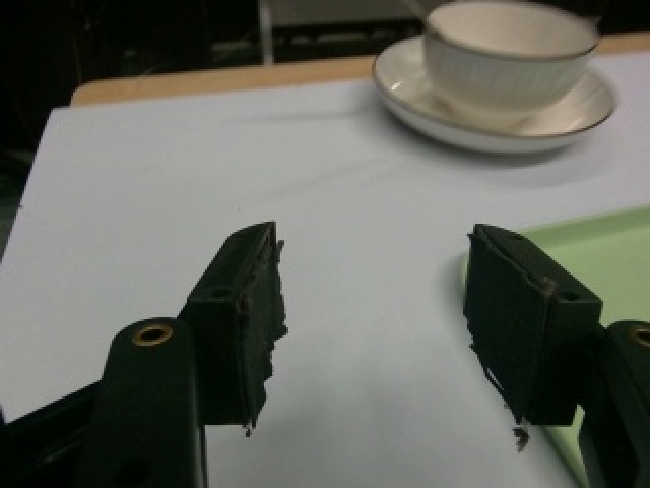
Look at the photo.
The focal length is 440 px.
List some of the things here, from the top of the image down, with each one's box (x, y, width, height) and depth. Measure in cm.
1. white teacup: [425, 0, 174, 124]; 26.4 cm
2. white saucer: [374, 37, 241, 118]; 36.0 cm

